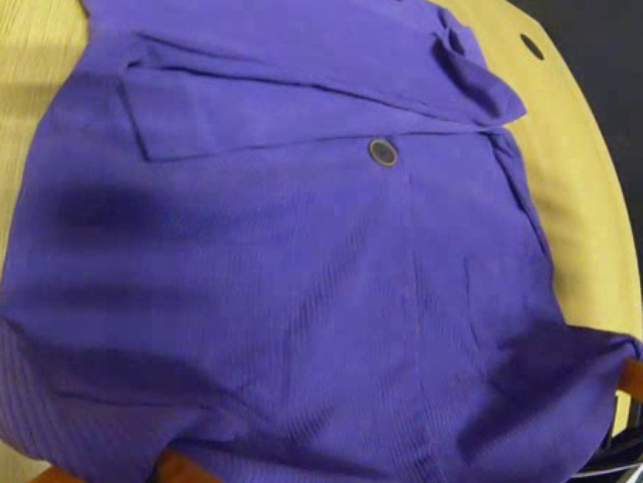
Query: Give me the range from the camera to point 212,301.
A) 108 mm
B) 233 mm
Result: B
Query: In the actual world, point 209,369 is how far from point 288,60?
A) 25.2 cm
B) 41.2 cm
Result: A
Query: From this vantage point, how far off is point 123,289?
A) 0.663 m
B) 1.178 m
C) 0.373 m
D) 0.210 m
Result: D
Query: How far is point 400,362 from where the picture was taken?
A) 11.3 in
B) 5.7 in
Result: A
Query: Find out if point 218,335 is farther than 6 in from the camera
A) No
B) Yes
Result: B
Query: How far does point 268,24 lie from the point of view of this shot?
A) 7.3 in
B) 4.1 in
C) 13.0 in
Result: C
